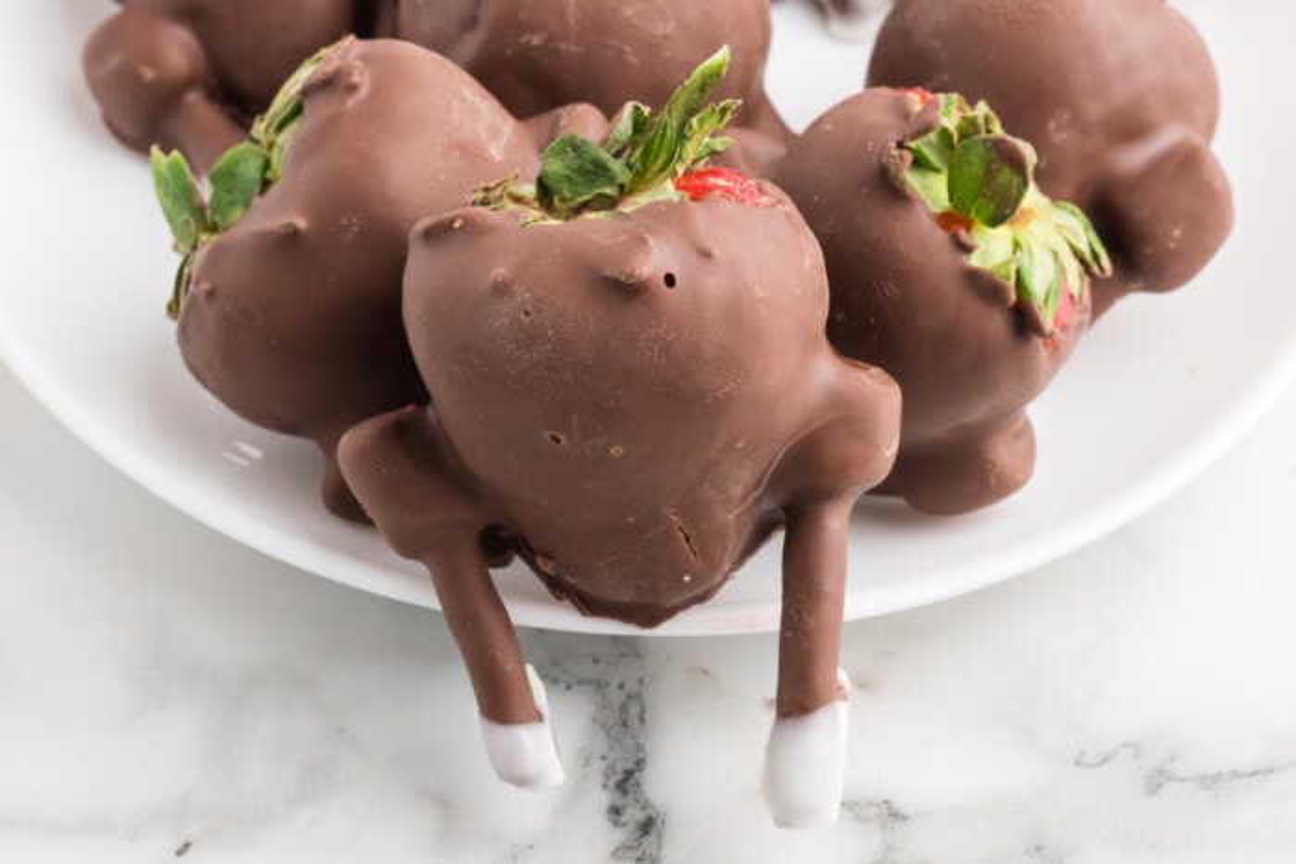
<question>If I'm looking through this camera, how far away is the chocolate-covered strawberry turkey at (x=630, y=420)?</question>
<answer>0.225 meters</answer>
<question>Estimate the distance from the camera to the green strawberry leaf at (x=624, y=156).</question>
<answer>0.234 meters</answer>
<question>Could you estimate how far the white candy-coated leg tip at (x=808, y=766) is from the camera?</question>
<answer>0.237 meters</answer>
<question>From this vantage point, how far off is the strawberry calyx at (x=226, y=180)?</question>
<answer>0.251 meters</answer>
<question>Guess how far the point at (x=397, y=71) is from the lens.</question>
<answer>0.249 meters</answer>
